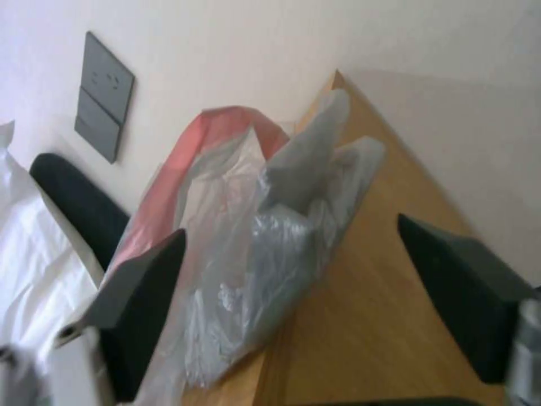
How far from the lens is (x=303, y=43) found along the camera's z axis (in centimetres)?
35.0

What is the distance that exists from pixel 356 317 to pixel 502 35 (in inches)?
11.61

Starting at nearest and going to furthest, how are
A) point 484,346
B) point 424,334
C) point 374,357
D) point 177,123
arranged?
point 484,346
point 374,357
point 424,334
point 177,123

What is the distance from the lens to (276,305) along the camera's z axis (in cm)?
10.6

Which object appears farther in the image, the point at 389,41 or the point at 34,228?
the point at 34,228

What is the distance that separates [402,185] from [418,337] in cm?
14.6

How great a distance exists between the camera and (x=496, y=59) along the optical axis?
29.6 cm

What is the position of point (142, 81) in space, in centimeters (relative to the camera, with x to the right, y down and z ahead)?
(-21.3, -15.4, 45.2)

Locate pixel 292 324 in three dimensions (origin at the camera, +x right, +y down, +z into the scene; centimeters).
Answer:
(1.1, 4.3, 13.2)

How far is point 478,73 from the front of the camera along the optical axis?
1.008 feet

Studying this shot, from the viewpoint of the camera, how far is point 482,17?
28.4 cm

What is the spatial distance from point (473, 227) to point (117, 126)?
0.61 m

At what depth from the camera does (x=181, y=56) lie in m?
0.41

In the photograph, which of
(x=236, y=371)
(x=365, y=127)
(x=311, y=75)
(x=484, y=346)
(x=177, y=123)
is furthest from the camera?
(x=177, y=123)

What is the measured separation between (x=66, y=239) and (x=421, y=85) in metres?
0.65

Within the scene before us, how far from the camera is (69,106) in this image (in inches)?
20.77

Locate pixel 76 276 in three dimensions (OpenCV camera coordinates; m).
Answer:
(-0.384, 0.105, 0.539)

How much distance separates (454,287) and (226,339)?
90mm

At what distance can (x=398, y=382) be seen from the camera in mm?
161

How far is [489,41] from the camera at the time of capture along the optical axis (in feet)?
0.96

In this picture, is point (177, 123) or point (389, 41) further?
point (177, 123)

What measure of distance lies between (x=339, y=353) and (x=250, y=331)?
5.7 centimetres

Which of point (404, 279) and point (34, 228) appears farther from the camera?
point (34, 228)
